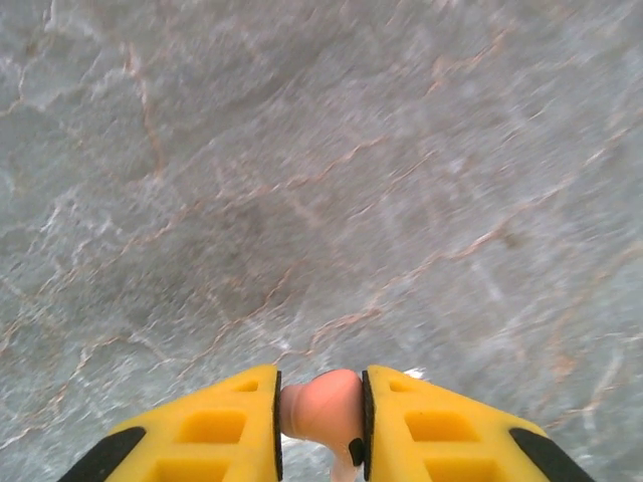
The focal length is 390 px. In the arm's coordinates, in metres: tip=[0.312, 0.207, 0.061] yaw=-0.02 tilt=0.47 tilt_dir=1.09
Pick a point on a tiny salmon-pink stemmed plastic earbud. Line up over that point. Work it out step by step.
Tiny salmon-pink stemmed plastic earbud: pixel (319, 411)
Where the gripper would land: (327, 385)
Error right in the image ≈ -0.003 m
Error up in the image ≈ -0.003 m
Image right, in the arm's axes = (cos(yaw), sin(yaw)) = (cos(-0.02), sin(-0.02)) = (1.000, -0.020)
Image up, in the arm's axes = (-sin(yaw), cos(yaw)) = (0.020, 1.000)
Move = error right × image right + error up × image up = -0.003 × (1.000, -0.020) + (-0.003) × (0.020, 1.000) = (-0.003, -0.003) m
New position = tip + move = (0.312, 0.207) + (-0.003, -0.003) = (0.309, 0.204) m
Distance to move = √((-0.003)² + (-0.003)²) = 0.004 m
Lined up before moving (within 0.02 m)? 0.004 < 0.02, so yes
